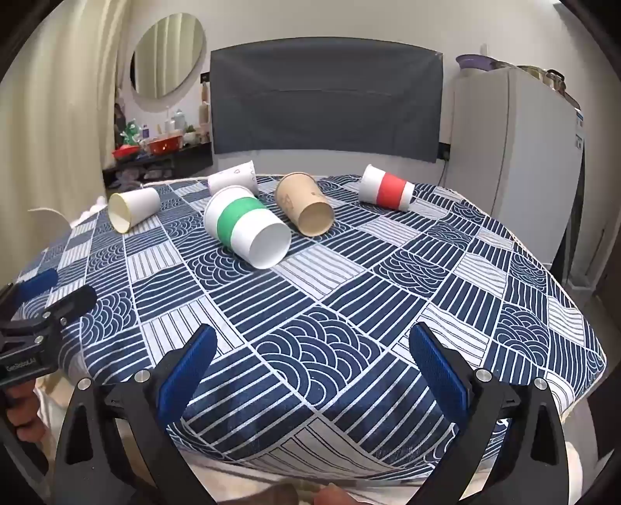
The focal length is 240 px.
depth from camera for the green-banded cup at (247, 231)
Tell me briefly. Close to 0.221 m.
What is the depth value of pixel (212, 290)? Tell me briefly. Close to 0.217 m.
Depth reading at pixel (372, 98)? Tell me briefly. Pixel (372, 98) sits about 0.897 m away.
what's the gap in depth from pixel (245, 298) to pixel (239, 143)
Tell me briefly. Roughly 0.883 m.
Camera distance of pixel (290, 83)? Tell me briefly. Roughly 0.905 m.
How far does pixel (346, 65) lie from the point of view of this shot? Tell me briefly. About 0.826 m from the camera.
In the actual world, pixel (290, 83) is how far from the green-banded cup at (247, 231)? Tell me briefly. Estimated: 1.050 m.
I'd like the distance from the camera to pixel (175, 396). Tell me briefly. Depth: 0.065 m.
